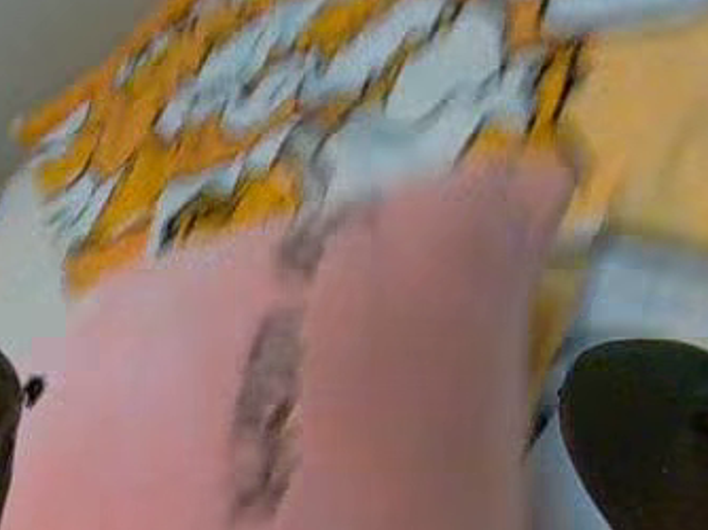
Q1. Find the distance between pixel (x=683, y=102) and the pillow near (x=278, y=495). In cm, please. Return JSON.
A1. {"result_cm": 28.1}

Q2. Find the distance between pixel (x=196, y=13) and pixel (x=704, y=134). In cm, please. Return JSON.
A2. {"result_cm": 82.9}

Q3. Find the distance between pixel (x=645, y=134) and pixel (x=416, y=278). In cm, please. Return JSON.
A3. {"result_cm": 18.8}

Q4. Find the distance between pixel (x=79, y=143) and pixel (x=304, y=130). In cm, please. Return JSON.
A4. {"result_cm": 45.4}

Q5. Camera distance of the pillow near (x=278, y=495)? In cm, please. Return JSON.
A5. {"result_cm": 19.9}

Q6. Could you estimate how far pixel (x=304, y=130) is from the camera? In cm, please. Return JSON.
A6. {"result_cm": 63.2}

